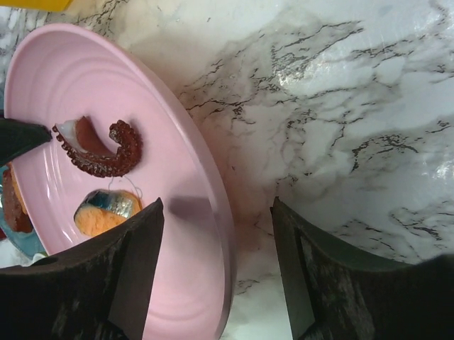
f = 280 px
the pink plate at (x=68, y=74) fingertip range: 120 mm
end effector to the food at (x=87, y=152) axial: 34 mm
the food at (x=87, y=152) offset from gripper (L/R): 77 mm left
